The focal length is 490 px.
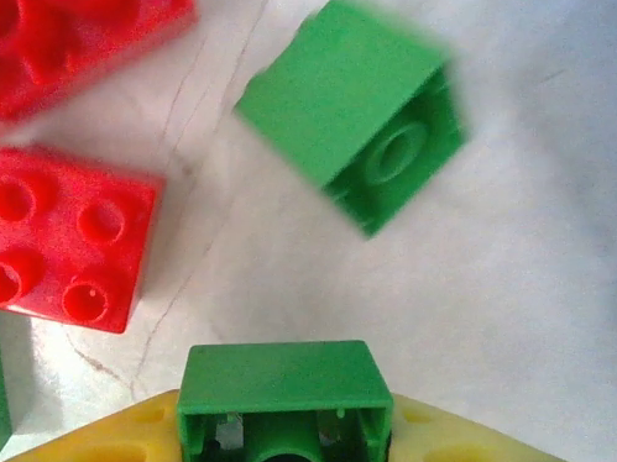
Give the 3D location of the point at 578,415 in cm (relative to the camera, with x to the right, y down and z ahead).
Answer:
(7.8, 5.4, 14.4)

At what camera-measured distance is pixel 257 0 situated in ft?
0.341

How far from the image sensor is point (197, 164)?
0.110 metres

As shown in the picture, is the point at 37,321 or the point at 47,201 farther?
the point at 37,321

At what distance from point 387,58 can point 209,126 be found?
43 millimetres

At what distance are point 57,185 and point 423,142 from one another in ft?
0.242

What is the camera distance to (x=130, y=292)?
96 mm

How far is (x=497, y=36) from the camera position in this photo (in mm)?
115

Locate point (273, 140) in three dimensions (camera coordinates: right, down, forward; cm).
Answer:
(-0.7, -1.7, 9.1)

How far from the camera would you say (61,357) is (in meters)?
0.115

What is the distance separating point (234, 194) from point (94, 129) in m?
0.034

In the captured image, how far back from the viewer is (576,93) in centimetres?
12.1

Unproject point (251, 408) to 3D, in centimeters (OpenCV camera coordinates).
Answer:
(-0.8, 2.5, 6.8)

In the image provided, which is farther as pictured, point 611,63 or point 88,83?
point 611,63

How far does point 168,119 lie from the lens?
0.106 meters

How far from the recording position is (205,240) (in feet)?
0.375

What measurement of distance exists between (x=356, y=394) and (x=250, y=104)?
58 millimetres

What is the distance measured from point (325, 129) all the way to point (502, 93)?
5.5 cm

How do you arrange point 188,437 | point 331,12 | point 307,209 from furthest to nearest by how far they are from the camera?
point 307,209 > point 331,12 > point 188,437

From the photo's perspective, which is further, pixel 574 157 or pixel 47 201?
pixel 574 157

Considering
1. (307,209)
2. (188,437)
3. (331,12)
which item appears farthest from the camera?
(307,209)

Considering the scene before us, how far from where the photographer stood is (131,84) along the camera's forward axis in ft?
0.339

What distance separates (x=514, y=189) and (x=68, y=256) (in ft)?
0.344
